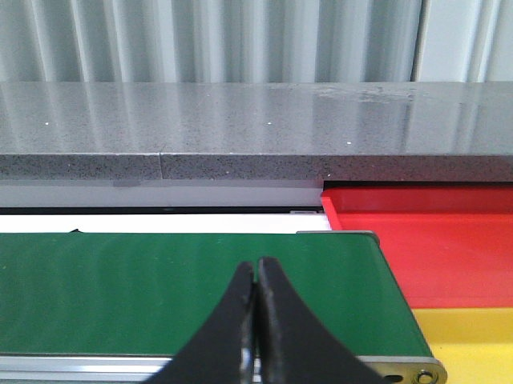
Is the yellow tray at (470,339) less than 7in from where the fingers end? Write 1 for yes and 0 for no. 0
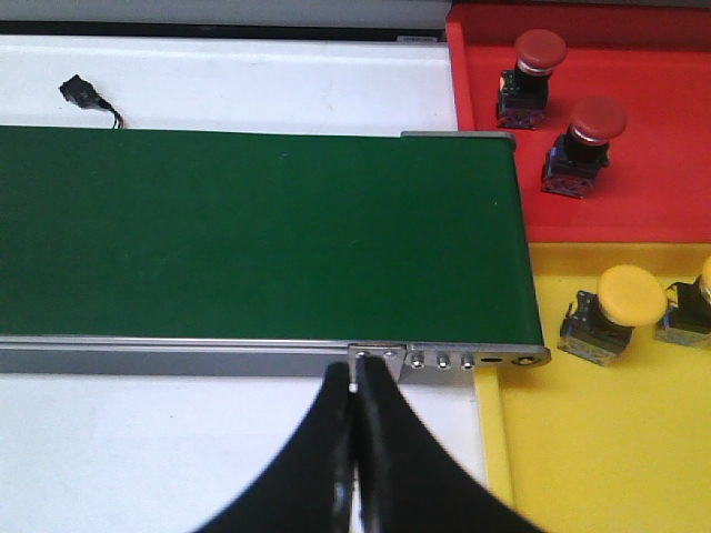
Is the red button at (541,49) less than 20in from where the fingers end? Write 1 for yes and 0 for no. 1
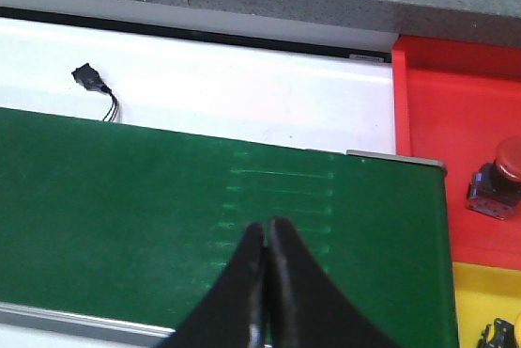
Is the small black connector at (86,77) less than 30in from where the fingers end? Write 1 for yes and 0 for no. 1
